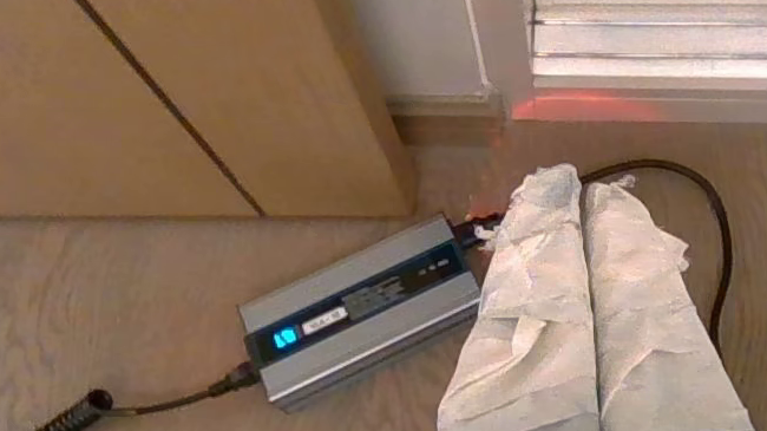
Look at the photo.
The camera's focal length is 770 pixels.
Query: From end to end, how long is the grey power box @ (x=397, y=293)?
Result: Probably 21.6cm.
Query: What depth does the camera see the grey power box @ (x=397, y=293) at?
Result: 72.3cm or so.
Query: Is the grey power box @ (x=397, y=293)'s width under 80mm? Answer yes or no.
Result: No
